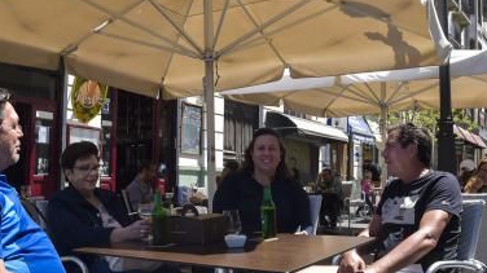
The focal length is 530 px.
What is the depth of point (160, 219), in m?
2.752
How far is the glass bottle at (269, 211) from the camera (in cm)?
300.6
